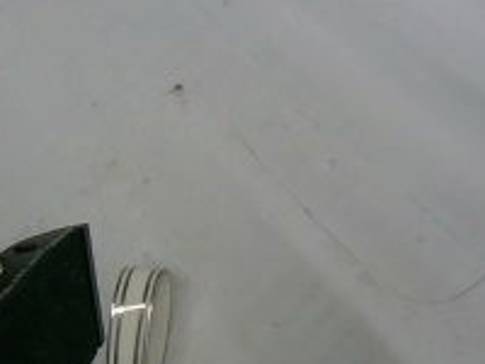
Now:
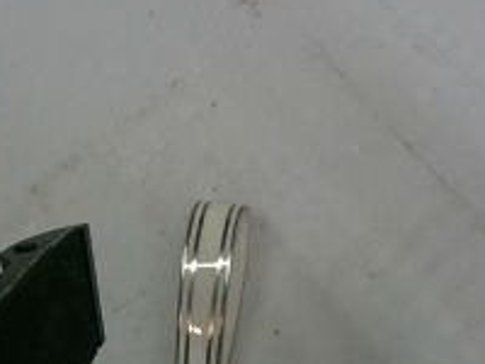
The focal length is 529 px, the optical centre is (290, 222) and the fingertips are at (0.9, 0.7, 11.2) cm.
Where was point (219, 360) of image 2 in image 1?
out of view
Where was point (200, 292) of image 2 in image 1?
[125, 333]
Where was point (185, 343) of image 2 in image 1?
out of view
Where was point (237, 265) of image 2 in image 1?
[158, 317]
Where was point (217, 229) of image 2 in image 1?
[139, 289]
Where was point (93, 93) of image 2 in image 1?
[44, 174]
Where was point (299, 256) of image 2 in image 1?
[215, 310]
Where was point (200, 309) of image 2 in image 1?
[125, 350]
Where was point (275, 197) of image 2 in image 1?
[195, 260]
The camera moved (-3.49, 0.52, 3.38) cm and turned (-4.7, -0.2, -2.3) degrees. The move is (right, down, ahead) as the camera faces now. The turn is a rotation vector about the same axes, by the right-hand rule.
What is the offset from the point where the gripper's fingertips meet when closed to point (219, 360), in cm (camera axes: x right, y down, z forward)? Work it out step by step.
Same point in image 1: out of view, so can't triangulate
Estimated depth: about 17.3 cm
Right of the camera = (x - centre x) * depth / focal length = (219 - 290) * 17.3 / 529 = -2.3 cm
Down from the camera = (y - centre y) * depth / focal length = (360 - 222) * 17.3 / 529 = 4.5 cm
From the fingertips = (right, down, depth) - fingertips = (-2.3, 4.5, 17.3) - (0.9, 0.7, 11.2) = (-3.2, 3.8, 6.1) cm
Between the fingers? no
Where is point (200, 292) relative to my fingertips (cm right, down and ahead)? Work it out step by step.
Same point in image 1: (125, 333)
Lens distortion: small
Corrected for the turn = (125, 333) rotated by (4.7, 0.2, 2.3) degrees = (126, 282)
Shift in x = 126 - 200 = -74 px
Pixels from centre = 126 - 290 = -164 px
Depth = (focal length * move right - pixels from centre * move ahead) / shift = (529 * (-3.49) - (-164) * 3.38) / (-74) = (-1846.21 - (-554.32)) / (-74) = -1291.89 / (-74) = 17.5 cm
Right of the camera = (x - centre x) * depth / focal length = (200 - 290) * 17.5 / 529 = -3.0 cm
Down from the camera = (y - centre y) * depth / focal length = (292 - 222) * 17.5 / 529 = 2.3 cm
From the fingertips = (right, down, depth) - fingertips = (-3.0, 2.3, 17.5) - (0.9, 0.7, 11.2) = (-3.9, 1.6, 6.3) cm
Between the fingers? no
